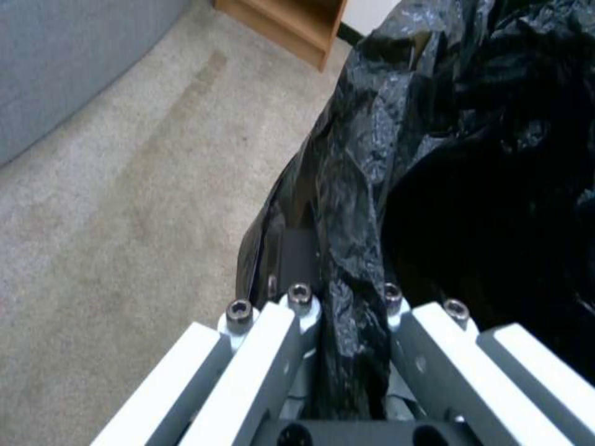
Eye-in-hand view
The distance between the lens and point (194, 257) is 50cm.
The distance between the camera and point (206, 156) comes out to 63cm.
Measured from the camera, point (126, 187) is 52cm away.
The direct distance between point (126, 187) and point (335, 352) works out to 53cm.
Of the pair point (440, 147) and point (377, 133), the one farther out is point (440, 147).
The distance between the camera and point (338, 382) comes out to 8cm.
In this image, the depth of point (335, 352) is roughly 8cm.
